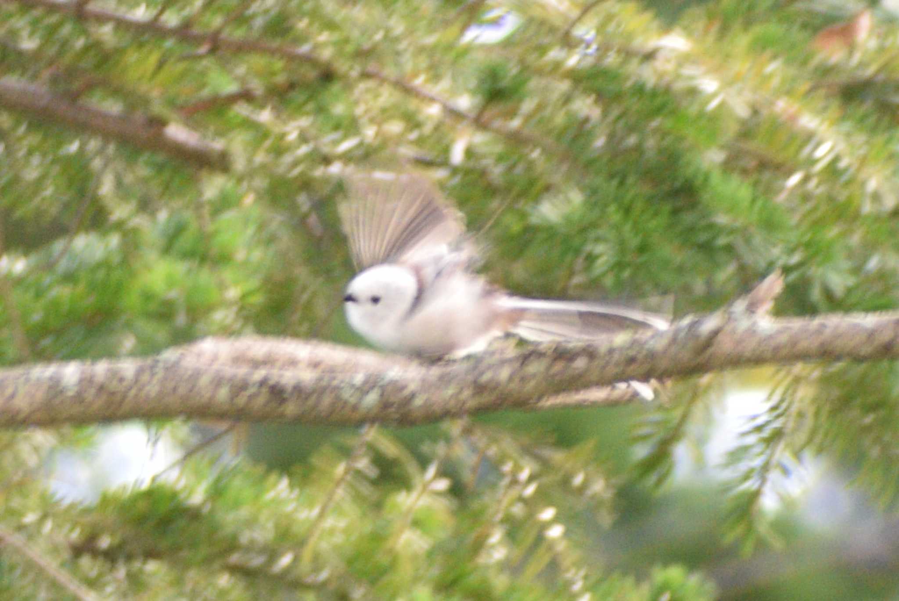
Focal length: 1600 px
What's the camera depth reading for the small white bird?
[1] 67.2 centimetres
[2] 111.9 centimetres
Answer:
1
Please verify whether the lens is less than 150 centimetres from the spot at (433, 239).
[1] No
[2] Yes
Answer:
2
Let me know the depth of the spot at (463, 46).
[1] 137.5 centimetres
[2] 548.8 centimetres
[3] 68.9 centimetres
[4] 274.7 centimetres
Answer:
3
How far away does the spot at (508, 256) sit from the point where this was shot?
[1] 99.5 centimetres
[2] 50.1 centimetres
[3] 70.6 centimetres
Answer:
3
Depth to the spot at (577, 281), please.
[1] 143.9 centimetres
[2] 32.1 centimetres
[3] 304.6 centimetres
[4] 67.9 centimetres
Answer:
4
